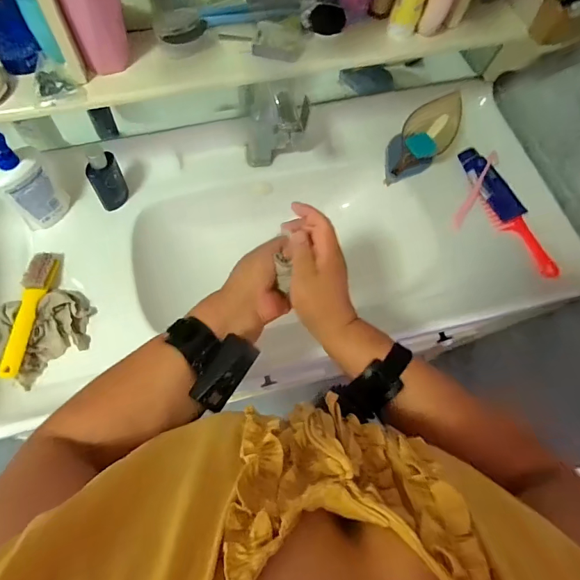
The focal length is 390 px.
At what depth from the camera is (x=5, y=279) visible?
609 millimetres

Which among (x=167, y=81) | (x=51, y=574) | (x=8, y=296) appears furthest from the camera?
(x=8, y=296)

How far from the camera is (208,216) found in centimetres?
79.0

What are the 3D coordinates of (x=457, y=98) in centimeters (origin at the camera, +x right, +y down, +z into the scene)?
(30.8, -36.0, 73.9)

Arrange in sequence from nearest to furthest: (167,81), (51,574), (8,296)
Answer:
(51,574) < (167,81) < (8,296)

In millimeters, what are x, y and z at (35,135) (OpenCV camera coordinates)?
(-471, -288, 661)

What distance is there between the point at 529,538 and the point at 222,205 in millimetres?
688

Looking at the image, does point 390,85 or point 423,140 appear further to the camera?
point 390,85

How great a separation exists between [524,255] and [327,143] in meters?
0.422

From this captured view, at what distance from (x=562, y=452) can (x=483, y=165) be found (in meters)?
0.783

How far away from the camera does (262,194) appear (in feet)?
2.595

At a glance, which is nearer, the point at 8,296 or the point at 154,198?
the point at 8,296

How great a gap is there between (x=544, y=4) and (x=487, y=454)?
1.960 ft

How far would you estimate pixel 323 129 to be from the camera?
2.610 feet

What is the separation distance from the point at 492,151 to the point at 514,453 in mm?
654

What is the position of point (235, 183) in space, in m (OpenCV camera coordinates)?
(-0.114, -0.222, 0.784)

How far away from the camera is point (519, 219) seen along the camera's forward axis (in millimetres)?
793

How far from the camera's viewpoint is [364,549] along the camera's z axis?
0.232 metres

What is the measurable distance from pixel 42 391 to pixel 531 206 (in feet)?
2.991

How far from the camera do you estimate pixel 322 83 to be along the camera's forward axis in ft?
2.936

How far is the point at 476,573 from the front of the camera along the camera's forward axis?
204 mm

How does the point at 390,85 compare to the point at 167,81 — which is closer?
the point at 167,81

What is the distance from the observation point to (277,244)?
0.465 metres
